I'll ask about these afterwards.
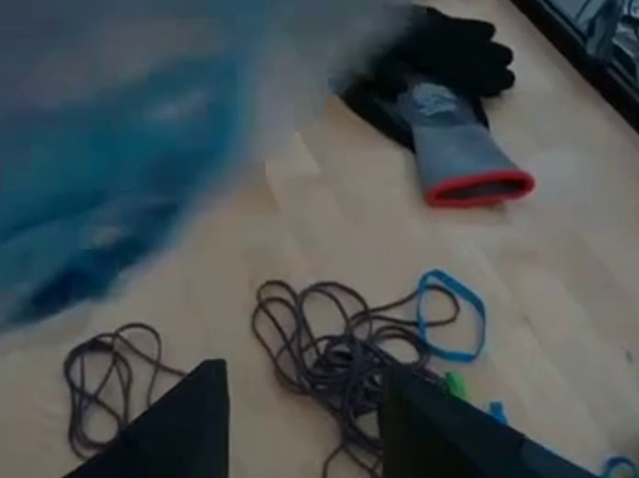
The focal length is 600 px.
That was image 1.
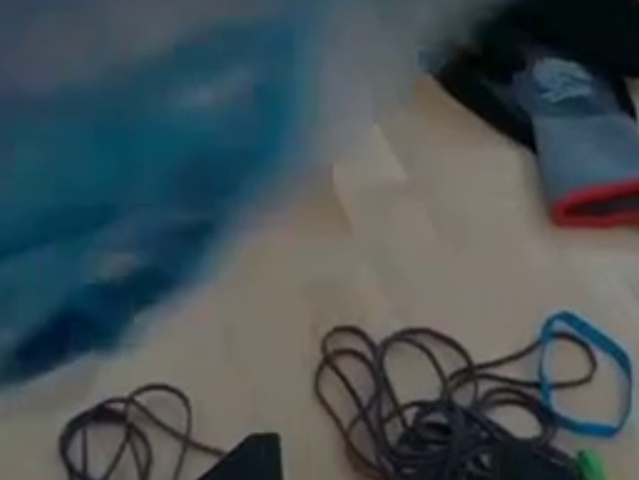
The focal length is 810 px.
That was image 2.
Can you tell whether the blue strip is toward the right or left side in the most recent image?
right
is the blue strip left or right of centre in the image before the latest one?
right
